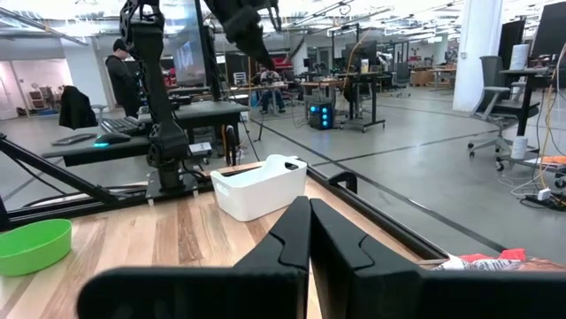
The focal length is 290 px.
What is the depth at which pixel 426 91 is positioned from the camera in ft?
21.95

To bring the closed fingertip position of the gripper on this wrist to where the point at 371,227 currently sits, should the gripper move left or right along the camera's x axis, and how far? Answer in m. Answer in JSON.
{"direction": "right", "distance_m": 0.156}

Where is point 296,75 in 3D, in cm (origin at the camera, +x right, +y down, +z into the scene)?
(25.6, -169.2, 562.6)

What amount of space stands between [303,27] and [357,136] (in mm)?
2339

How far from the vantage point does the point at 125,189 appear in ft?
2.59

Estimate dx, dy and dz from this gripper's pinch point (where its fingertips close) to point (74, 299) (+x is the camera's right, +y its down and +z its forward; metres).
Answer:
(-0.312, 0.179, 0.300)

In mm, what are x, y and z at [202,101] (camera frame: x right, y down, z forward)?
(-441, -326, 1543)

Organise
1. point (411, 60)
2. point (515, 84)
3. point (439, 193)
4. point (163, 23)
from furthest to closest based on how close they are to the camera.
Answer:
point (411, 60) > point (515, 84) > point (439, 193) > point (163, 23)

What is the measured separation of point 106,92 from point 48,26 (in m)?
1.22

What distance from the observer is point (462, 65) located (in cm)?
515.6

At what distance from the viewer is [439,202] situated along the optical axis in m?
2.39

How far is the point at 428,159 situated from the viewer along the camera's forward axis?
3408 millimetres

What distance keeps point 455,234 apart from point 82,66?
226.56 inches

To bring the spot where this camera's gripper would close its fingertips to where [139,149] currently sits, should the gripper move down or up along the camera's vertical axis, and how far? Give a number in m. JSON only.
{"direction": "up", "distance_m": 0.068}

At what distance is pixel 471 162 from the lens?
127.24 inches

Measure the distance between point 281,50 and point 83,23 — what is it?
10.857ft

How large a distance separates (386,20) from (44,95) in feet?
20.52

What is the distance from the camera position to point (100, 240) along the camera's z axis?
557mm

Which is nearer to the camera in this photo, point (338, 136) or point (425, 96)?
point (338, 136)

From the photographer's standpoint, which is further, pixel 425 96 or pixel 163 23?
pixel 425 96

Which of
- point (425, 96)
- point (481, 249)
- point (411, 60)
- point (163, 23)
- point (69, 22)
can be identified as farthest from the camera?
point (425, 96)

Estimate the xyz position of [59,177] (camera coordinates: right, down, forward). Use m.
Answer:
(-0.499, 0.035, 0.630)

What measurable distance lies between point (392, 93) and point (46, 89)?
699.6 centimetres

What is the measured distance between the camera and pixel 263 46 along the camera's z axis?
0.50 meters

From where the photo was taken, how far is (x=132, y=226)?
60.3 centimetres

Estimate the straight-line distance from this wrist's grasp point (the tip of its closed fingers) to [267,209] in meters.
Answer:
0.51

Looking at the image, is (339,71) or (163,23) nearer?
(163,23)
